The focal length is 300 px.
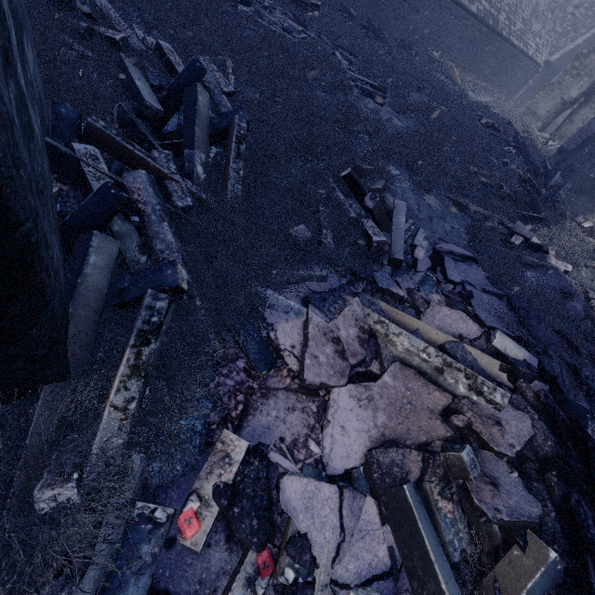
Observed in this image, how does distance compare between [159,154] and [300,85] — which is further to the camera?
[300,85]

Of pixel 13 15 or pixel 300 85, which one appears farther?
pixel 300 85

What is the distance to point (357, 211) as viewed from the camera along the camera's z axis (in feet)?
14.0

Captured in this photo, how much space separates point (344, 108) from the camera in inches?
257

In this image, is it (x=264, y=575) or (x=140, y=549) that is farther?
(x=264, y=575)

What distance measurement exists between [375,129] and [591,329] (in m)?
5.63

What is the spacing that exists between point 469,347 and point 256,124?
425 cm

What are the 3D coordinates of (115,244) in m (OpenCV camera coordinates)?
(-1.31, -0.38, 2.14)

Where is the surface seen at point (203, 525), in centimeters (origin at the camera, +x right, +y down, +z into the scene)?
(-58, 140, 183)

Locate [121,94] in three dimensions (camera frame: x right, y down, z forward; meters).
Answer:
(-2.11, -2.43, 3.56)

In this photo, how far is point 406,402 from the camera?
275 cm

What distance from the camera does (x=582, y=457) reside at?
109 inches

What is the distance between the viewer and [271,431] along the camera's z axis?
239cm

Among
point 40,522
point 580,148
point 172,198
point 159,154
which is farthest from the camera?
point 580,148

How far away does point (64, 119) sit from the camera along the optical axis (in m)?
2.67

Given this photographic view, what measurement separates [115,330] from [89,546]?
4.05 ft

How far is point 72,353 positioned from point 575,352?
19.4 feet

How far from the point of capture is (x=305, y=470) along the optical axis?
2271 millimetres

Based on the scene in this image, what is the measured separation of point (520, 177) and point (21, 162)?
13101 mm

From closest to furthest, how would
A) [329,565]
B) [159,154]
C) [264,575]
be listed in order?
[264,575]
[329,565]
[159,154]

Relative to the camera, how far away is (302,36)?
8359 millimetres

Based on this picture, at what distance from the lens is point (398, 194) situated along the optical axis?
582 cm

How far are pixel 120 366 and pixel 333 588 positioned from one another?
6.42 ft
